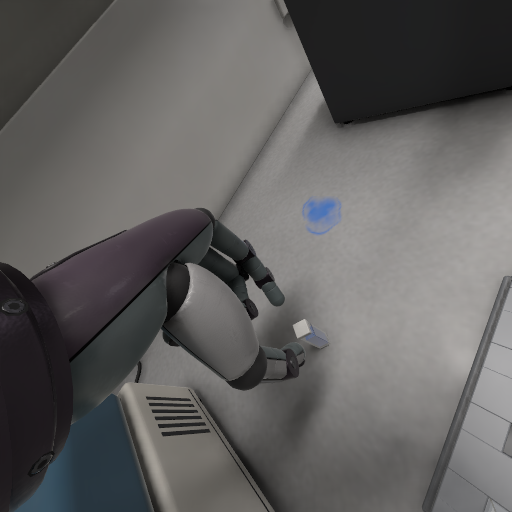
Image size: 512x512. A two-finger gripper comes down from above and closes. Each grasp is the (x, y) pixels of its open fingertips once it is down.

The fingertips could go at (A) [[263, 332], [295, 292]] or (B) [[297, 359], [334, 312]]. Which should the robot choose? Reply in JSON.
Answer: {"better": "B", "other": "misses"}

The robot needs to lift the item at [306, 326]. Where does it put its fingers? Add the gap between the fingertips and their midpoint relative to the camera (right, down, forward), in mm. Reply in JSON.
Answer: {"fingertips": [[299, 345], [331, 327]], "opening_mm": 37, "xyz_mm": [57, 78, 219]}

